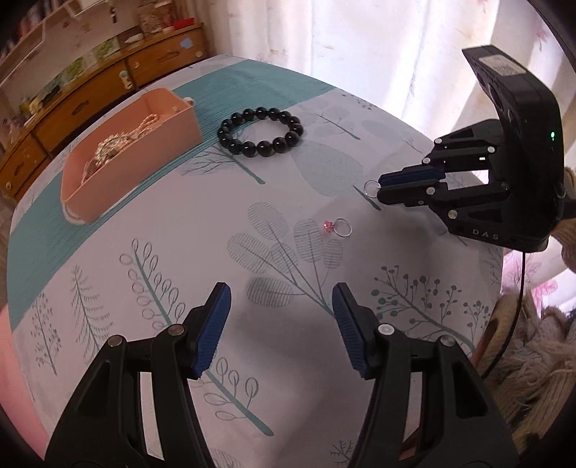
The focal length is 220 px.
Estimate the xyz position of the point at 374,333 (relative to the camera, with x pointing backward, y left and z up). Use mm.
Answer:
(-74, -36, -42)

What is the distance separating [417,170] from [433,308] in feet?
0.361

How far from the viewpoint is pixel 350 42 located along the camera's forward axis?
28.8cm

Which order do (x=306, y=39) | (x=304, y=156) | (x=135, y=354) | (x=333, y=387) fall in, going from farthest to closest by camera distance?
(x=306, y=39)
(x=304, y=156)
(x=333, y=387)
(x=135, y=354)

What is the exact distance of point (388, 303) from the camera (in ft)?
0.457

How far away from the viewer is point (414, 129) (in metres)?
0.239

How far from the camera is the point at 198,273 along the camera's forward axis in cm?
15.5

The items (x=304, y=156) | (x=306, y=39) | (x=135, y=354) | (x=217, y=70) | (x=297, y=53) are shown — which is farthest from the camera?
(x=297, y=53)

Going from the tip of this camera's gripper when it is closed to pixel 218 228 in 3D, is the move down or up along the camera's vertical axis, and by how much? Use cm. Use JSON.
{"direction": "up", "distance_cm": 3.3}

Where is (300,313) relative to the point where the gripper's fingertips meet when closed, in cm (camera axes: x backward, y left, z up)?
(-0.9, -1.2, -2.3)

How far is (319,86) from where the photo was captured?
29.1 centimetres

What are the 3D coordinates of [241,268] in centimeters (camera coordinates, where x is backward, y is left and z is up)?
(-15.6, 3.0, -3.0)

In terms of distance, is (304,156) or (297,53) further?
(297,53)

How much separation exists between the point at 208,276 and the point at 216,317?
65mm

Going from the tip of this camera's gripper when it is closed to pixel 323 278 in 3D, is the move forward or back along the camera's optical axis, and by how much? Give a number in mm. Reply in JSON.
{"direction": "forward", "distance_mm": 21}

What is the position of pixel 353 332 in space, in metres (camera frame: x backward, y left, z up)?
(-0.080, -0.029, -0.044)

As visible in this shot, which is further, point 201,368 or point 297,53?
point 297,53

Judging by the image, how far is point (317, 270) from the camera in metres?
0.154

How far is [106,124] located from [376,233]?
0.360m

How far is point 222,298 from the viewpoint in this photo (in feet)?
0.344

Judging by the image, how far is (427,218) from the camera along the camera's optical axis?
17.2 cm

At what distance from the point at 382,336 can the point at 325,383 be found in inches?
3.03

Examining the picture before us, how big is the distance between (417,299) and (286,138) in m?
0.186

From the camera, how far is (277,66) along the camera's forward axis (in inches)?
13.47

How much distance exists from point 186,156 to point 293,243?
15.4cm

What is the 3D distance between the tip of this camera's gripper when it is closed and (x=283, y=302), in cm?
2.2

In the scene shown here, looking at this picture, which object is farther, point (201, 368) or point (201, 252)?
point (201, 252)
